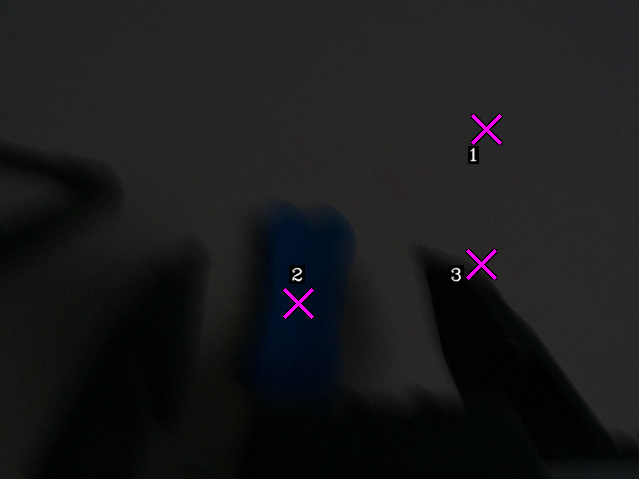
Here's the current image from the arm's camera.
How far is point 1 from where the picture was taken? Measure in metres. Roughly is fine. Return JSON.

{"value_m": 0.21}

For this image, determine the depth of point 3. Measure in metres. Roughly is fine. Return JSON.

{"value_m": 0.18}

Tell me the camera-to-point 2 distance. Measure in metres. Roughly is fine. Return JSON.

{"value_m": 0.14}

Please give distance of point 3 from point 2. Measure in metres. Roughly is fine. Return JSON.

{"value_m": 0.09}

